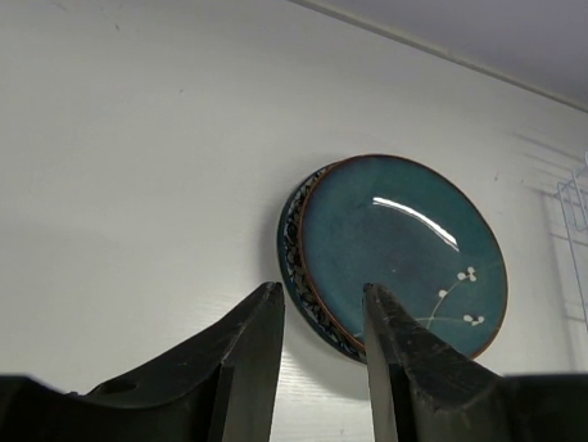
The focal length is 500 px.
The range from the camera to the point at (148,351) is 14.7 inches.
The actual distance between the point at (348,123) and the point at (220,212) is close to 7.5 inches.
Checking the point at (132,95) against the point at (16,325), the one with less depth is the point at (16,325).
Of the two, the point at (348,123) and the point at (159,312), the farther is the point at (348,123).
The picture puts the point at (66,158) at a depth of 16.8 inches.
